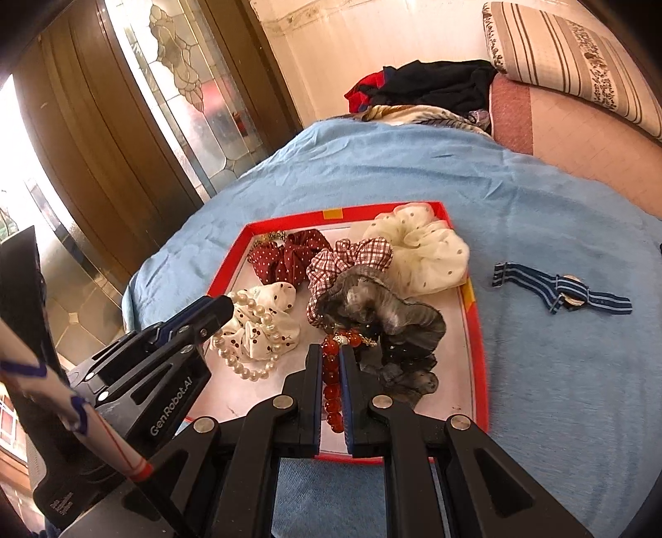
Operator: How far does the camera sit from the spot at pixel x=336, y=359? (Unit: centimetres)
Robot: 11.7 cm
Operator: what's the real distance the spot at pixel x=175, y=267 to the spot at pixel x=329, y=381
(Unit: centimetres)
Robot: 39.9 cm
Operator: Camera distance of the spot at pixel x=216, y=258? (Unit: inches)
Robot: 14.4 in
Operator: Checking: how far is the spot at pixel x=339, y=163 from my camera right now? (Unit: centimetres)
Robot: 47.5 cm
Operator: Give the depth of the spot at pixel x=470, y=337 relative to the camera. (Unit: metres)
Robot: 0.174 m
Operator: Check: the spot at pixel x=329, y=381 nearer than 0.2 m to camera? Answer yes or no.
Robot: yes
